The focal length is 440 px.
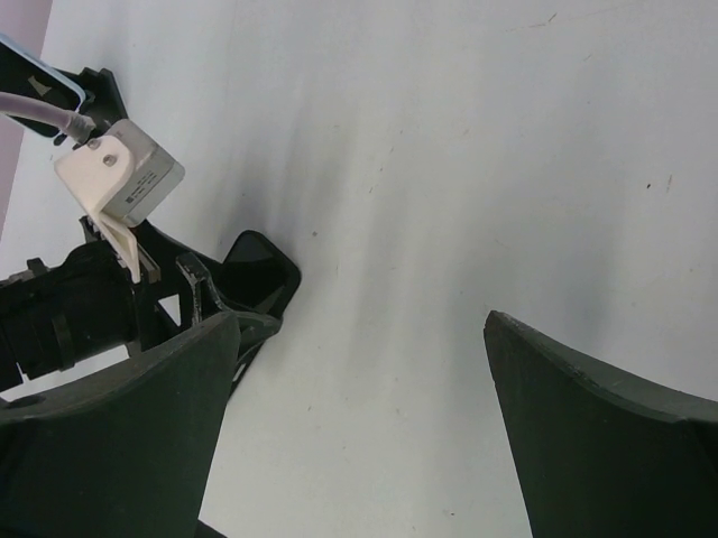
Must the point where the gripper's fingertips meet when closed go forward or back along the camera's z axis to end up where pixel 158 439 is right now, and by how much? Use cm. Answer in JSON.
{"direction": "back", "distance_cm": 5.6}

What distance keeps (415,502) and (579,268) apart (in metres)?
0.173

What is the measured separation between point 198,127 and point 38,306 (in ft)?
0.862

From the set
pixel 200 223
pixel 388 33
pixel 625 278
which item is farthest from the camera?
pixel 200 223

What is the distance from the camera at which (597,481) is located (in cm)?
7.8

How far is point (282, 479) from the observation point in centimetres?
32.7

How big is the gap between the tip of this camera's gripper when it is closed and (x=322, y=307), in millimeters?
183

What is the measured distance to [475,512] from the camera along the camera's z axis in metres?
0.254

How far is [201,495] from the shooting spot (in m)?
0.118

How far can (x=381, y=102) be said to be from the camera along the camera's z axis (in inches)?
12.90

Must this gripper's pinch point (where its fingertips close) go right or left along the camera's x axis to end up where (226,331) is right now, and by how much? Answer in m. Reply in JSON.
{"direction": "left", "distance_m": 0.042}

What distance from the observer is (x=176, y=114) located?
1.506ft

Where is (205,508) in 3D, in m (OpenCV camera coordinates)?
(-0.132, 0.197, 0.362)

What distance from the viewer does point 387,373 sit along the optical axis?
29.5cm

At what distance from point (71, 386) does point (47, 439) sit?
3.0cm

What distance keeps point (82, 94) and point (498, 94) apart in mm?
443

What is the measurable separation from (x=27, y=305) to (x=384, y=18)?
30.9 centimetres

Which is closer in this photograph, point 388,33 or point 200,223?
point 388,33

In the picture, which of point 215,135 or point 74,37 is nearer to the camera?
point 215,135

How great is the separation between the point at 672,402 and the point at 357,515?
26.7 centimetres

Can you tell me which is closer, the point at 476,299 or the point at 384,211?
the point at 476,299

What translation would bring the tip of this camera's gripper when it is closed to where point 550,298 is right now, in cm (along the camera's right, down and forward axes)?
(10.7, -0.2, 10.0)

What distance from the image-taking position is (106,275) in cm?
25.3

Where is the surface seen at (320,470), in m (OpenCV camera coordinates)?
(-0.031, 0.141, 0.311)

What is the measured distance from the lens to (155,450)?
0.092 metres

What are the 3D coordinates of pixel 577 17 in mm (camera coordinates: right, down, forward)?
(129, -155, 263)

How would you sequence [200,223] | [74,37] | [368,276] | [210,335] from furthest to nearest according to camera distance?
[74,37] > [200,223] > [368,276] > [210,335]
